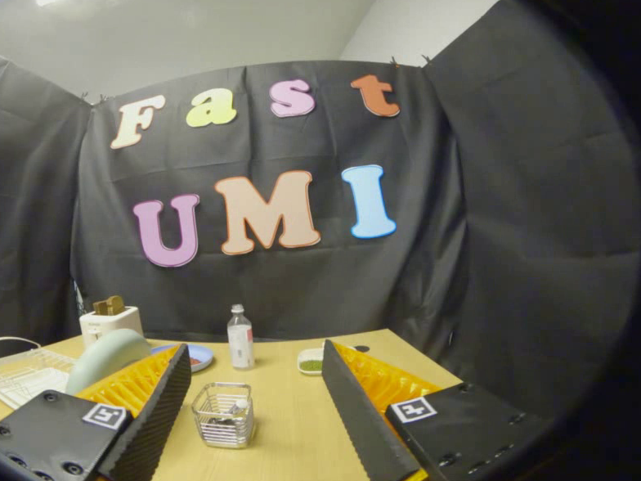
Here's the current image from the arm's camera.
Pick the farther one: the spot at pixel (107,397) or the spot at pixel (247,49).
The spot at pixel (247,49) is more distant.
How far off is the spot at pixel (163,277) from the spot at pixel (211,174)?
I get 50.2 cm.
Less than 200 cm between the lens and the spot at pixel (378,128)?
Yes
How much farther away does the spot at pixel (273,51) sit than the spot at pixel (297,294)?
Roughly 41.8 cm farther from the camera.
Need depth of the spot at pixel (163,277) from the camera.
I'd estimate 89.5 cm.
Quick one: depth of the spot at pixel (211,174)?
Close to 93.9 cm.
